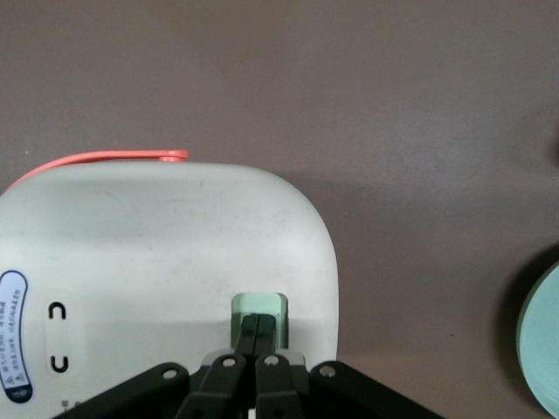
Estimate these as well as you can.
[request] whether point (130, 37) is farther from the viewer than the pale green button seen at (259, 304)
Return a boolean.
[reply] true
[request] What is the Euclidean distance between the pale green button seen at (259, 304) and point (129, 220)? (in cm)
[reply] 7.1 cm
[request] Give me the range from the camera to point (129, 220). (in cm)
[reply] 15.4 cm
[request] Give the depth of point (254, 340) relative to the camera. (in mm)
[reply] 127 mm
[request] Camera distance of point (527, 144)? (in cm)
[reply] 32.6 cm
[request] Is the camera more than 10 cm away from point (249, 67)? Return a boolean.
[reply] true
